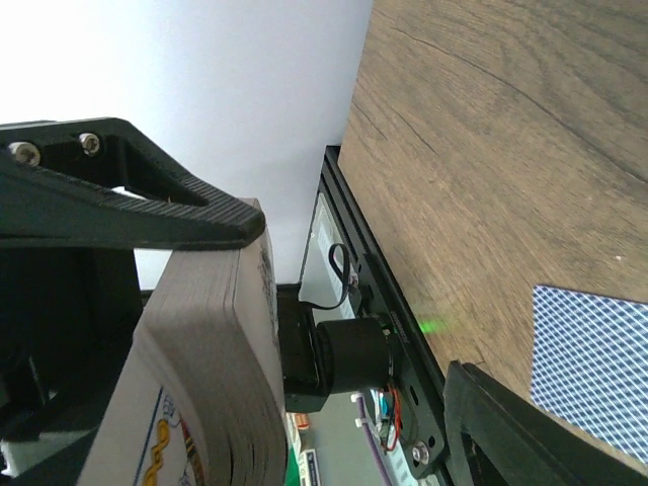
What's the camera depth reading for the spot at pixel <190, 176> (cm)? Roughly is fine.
12
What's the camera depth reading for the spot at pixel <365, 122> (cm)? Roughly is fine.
42
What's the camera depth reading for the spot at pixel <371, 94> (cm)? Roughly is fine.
40
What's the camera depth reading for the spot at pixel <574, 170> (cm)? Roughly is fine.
18
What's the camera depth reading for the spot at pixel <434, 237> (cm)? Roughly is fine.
29
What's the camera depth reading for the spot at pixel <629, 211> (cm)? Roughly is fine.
16
